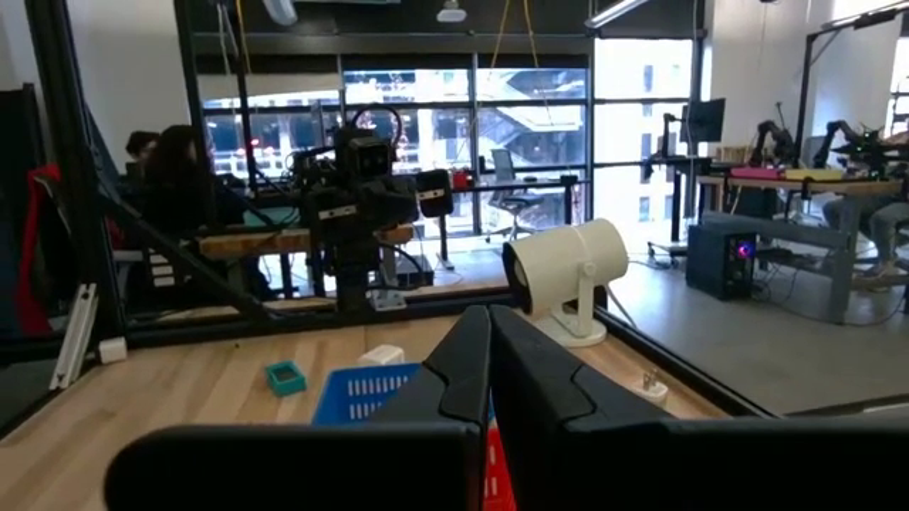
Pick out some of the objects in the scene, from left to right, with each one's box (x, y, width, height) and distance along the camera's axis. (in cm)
small white object: [98, 336, 28, 29], 64.9 cm
teal square container: [266, 361, 41, 36], 56.7 cm
blue plastic basket: [311, 363, 109, 63], 47.1 cm
small white object: [358, 345, 47, 21], 57.7 cm
office chair: [486, 149, 58, 94], 429.7 cm
small white object: [633, 370, 36, 37], 44.7 cm
black monitor: [679, 98, 47, 45], 337.4 cm
black computer tower: [686, 224, 70, 76], 305.3 cm

